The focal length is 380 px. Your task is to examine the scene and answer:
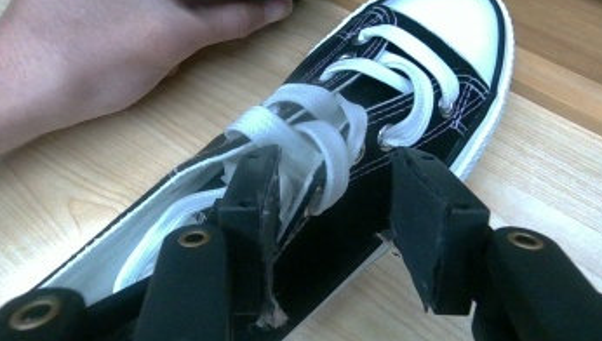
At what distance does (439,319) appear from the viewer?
0.163m

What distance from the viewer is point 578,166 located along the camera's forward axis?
18.5cm

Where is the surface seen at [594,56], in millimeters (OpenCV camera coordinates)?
(157, -61, 200)

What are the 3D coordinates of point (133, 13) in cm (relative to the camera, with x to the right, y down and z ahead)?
(-6.7, -6.3, 14.8)

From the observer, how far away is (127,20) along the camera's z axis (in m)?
0.148

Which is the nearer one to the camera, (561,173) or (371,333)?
(371,333)

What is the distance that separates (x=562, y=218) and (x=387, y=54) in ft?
0.376

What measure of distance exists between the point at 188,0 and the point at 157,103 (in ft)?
0.235

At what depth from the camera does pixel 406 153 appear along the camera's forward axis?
0.317 ft

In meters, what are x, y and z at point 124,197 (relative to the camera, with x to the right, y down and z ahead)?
(-0.089, 0.013, 0.189)

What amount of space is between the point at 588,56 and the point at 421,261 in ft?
0.627

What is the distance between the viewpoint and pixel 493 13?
0.534ft

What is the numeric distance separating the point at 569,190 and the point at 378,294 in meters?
0.106

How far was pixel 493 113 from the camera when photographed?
144 millimetres

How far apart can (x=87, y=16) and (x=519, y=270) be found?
6.46 inches

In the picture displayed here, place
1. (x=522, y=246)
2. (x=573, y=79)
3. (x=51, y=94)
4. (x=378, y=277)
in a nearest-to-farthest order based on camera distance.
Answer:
(x=522, y=246)
(x=51, y=94)
(x=378, y=277)
(x=573, y=79)

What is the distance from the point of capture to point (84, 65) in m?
0.147

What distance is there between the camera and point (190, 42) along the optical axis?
6.39 inches

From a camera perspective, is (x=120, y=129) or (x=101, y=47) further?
(x=120, y=129)

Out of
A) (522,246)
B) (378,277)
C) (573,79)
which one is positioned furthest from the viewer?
(573,79)

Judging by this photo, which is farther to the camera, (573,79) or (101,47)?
(573,79)

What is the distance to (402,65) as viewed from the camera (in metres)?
0.142

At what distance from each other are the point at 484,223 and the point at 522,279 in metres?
0.015
